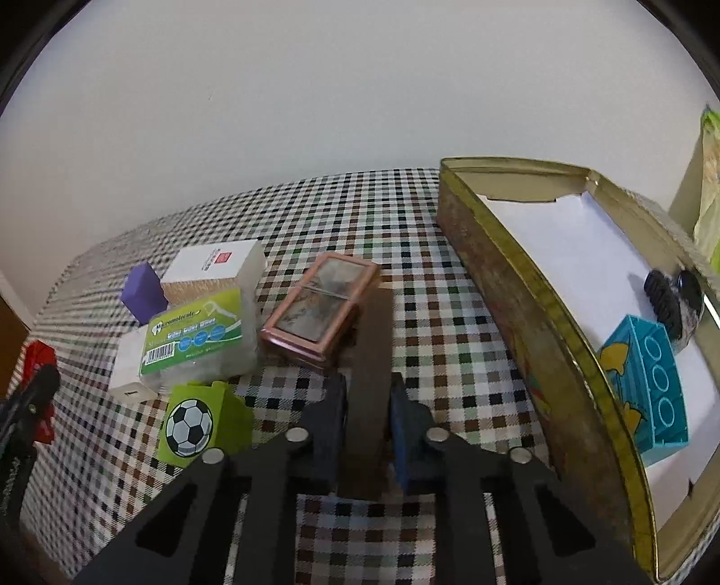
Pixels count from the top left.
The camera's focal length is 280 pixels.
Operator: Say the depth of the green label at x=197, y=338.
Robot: Roughly 129 mm.
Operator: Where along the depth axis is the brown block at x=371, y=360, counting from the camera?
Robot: Roughly 113 mm.
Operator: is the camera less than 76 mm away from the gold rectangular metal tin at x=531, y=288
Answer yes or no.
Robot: No.
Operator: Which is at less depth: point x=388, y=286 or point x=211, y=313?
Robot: Point x=211, y=313.
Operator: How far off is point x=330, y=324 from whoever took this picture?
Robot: Roughly 136 mm.
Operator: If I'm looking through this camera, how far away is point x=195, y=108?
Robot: Roughly 223 mm.
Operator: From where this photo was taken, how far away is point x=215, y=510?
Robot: Roughly 46 mm.
